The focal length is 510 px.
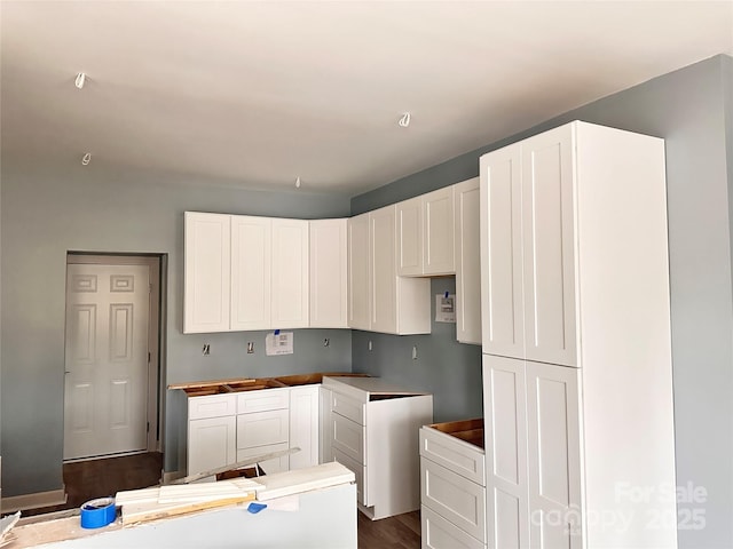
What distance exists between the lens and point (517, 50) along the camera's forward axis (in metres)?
2.19

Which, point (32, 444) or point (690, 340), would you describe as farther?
point (32, 444)

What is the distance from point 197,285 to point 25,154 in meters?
1.57

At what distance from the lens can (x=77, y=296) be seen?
5.15 metres

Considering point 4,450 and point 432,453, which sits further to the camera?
point 4,450

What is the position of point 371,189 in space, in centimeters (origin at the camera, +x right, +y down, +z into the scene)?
(5, -84, 502)

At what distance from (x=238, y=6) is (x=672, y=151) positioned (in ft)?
6.67

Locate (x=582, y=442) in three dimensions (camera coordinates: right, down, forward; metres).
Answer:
(0.90, 0.70, 2.13)

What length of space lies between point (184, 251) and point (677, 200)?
11.9 feet

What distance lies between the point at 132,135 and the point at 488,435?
2.86 m

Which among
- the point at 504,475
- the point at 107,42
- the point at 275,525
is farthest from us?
the point at 504,475

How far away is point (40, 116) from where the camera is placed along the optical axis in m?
2.96

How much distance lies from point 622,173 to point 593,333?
75cm

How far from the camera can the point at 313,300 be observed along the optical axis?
190 inches

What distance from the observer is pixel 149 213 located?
4.53 meters

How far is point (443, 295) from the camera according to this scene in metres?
3.90

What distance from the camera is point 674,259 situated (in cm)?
239

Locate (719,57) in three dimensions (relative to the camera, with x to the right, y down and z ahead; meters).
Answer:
(1.56, -0.96, 2.24)

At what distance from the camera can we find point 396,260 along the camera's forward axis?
3986mm

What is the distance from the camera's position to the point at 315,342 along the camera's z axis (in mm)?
5211

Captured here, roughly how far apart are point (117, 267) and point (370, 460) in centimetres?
337

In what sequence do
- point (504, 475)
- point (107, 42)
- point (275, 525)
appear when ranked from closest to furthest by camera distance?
point (275, 525)
point (107, 42)
point (504, 475)

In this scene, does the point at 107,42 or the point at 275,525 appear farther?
the point at 107,42
